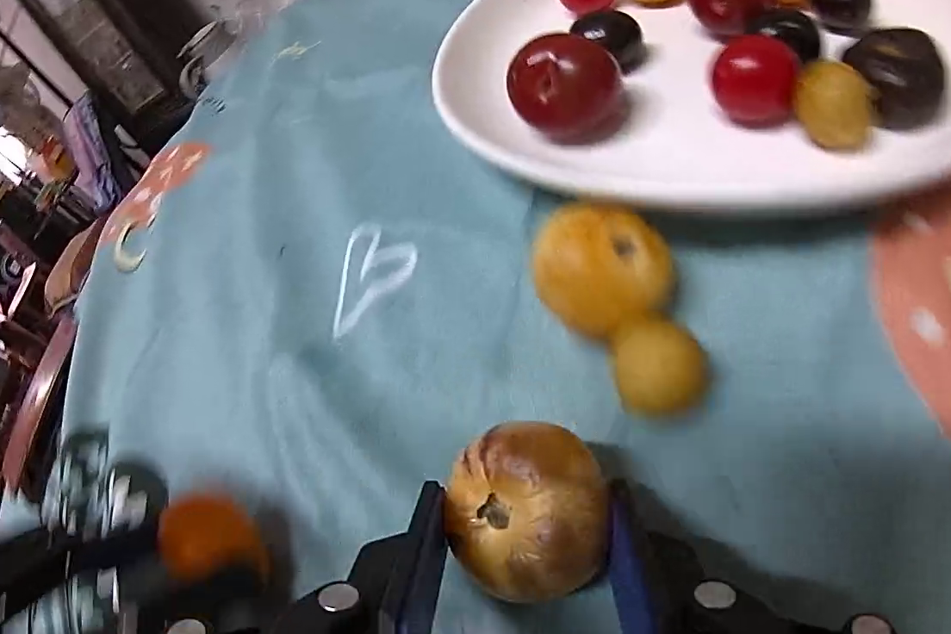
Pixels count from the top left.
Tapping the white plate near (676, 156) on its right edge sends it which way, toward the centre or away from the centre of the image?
toward the centre
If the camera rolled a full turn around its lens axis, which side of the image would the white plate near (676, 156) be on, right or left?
right
